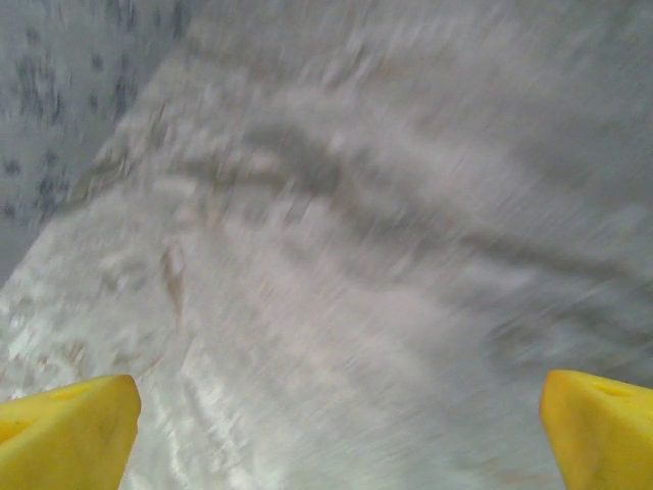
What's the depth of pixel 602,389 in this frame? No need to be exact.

Roughly 8 centimetres

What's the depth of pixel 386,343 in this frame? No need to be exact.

Roughly 21 centimetres

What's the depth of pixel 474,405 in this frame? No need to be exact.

Roughly 19 centimetres

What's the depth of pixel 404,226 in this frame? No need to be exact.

Roughly 24 centimetres

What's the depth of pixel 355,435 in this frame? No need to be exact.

Roughly 19 centimetres

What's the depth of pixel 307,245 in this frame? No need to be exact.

Roughly 24 centimetres

